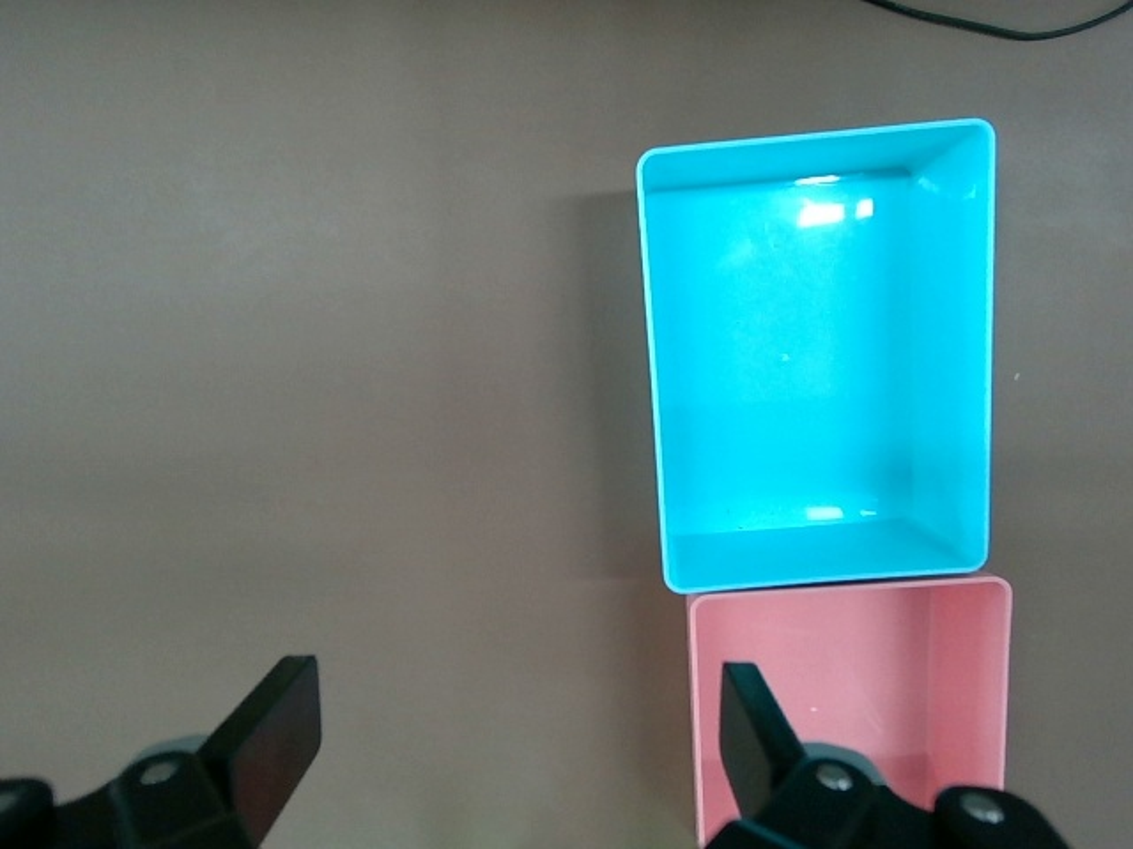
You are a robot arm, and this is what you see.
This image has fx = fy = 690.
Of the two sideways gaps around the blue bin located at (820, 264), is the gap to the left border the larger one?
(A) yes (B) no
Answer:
(A) yes
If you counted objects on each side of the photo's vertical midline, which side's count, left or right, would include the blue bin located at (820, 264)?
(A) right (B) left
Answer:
(A) right
